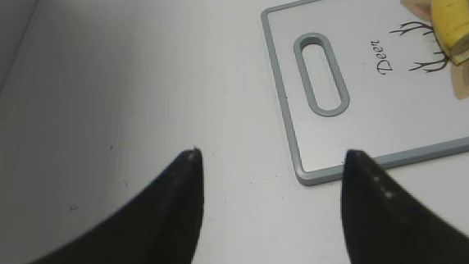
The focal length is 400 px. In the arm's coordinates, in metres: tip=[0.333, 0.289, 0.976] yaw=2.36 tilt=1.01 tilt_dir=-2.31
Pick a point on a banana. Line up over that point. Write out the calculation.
Banana: pixel (457, 31)
Spot straight below the gripper: below the picture
Error right in the picture ≈ 0.166 m
Error up in the picture ≈ 0.216 m
Picture right, in the arm's axes = (cos(yaw), sin(yaw)) = (cos(2.36), sin(2.36)) = (-0.710, 0.704)
Picture up, in the arm's axes = (-sin(yaw), cos(yaw)) = (-0.704, -0.710)
Move = error right × picture right + error up × picture up = 0.166 × (-0.710, 0.704) + 0.216 × (-0.704, -0.710) = (-0.270, -0.036) m
Goal = tip + move = (0.333, 0.289) + (-0.270, -0.036) = (0.063, 0.253) m
Distance to move = √((-0.270)² + (-0.036)²) = 0.272 m
Already lined up (within 0.02 m)? 0.272 ≥ 0.02, so no
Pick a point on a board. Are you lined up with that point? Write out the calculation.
Board: pixel (366, 81)
Spot straight below the gripper: below the picture
Error right in the picture ≈ 0.083 m
Error up in the picture ≈ 0.186 m
Picture right, in the arm's axes = (cos(yaw), sin(yaw)) = (cos(2.36), sin(2.36)) = (-0.710, 0.704)
Picture up, in the arm's axes = (-sin(yaw), cos(yaw)) = (-0.704, -0.710)
Move = error right × picture right + error up × picture up = 0.083 × (-0.710, 0.704) + 0.186 × (-0.704, -0.710) = (-0.190, -0.074) m
Goal = tip + move = (0.333, 0.289) + (-0.190, -0.074) = (0.143, 0.215) m
Distance to move = √((-0.190)² + (-0.074)²) = 0.204 m
Lined up (within 0.02 m)? 0.204 ≥ 0.02, so no
